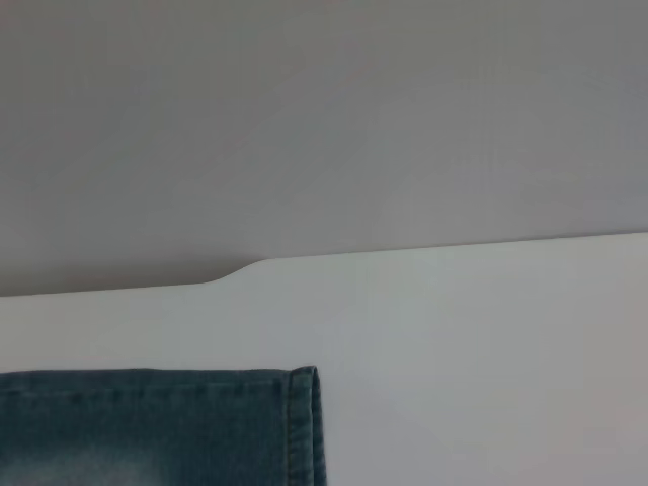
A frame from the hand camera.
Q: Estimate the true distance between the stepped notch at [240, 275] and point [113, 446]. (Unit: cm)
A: Best guess: 17.1 centimeters.
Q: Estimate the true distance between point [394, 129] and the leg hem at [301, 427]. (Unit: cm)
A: Best guess: 21.3 centimeters.
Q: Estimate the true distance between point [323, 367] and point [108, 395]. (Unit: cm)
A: Best guess: 16.3 centimeters.
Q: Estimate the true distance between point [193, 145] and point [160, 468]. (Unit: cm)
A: Best guess: 22.2 centimeters.
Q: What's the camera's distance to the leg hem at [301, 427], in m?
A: Depth: 0.419 meters.
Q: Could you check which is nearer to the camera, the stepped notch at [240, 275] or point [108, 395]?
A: Point [108, 395], I think.
